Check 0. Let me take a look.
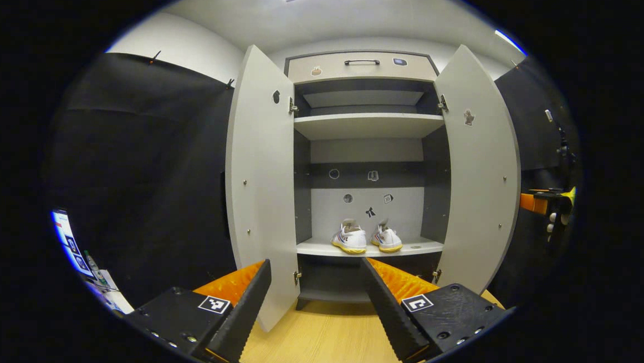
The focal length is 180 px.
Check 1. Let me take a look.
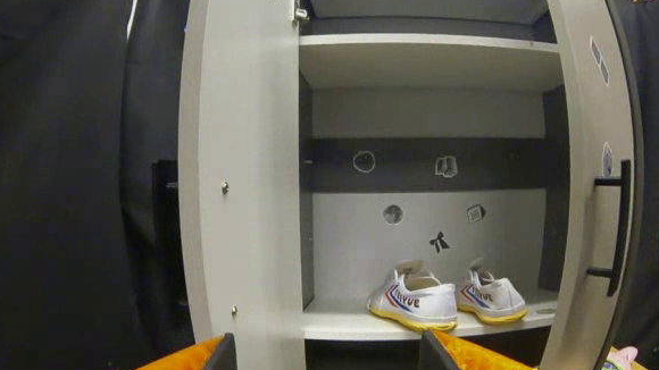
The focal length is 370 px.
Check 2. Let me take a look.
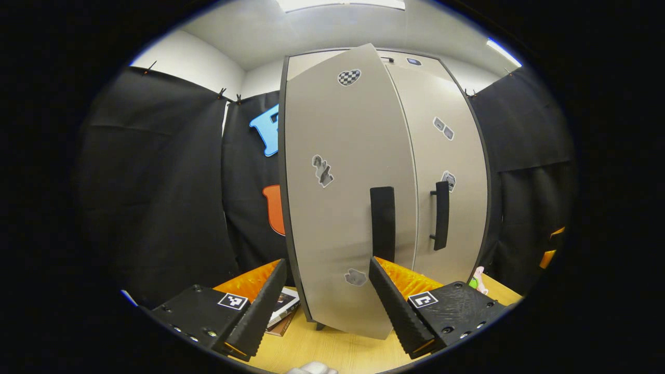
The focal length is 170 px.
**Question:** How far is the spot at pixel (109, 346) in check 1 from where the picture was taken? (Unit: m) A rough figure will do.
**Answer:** 0.71 meters

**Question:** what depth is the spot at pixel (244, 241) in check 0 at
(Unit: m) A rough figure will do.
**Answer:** 0.26 meters

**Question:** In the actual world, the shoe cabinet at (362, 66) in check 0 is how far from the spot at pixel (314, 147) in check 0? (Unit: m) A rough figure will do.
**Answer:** 0.43 meters

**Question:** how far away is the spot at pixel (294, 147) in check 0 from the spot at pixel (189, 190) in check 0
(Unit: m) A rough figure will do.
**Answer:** 0.61 meters

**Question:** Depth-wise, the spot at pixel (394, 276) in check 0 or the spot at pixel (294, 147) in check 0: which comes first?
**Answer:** The spot at pixel (394, 276) in check 0

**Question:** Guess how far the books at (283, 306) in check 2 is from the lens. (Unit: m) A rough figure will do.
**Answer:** 0.48 meters

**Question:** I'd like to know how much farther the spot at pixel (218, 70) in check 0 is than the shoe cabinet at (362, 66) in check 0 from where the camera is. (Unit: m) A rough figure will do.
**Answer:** 0.61 meters

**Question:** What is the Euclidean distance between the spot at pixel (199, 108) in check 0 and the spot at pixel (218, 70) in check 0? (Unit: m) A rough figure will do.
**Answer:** 0.73 meters

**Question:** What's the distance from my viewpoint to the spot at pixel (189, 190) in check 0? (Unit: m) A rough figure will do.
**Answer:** 0.70 meters

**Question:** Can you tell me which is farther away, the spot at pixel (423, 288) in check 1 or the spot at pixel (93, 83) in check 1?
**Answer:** The spot at pixel (93, 83) in check 1

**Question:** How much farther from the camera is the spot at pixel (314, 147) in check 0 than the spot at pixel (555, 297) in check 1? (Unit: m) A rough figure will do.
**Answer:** 0.20 meters

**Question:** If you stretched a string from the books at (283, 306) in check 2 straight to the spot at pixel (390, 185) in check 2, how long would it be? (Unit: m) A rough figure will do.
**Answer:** 0.64 meters

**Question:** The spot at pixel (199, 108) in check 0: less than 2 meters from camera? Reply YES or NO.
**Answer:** YES

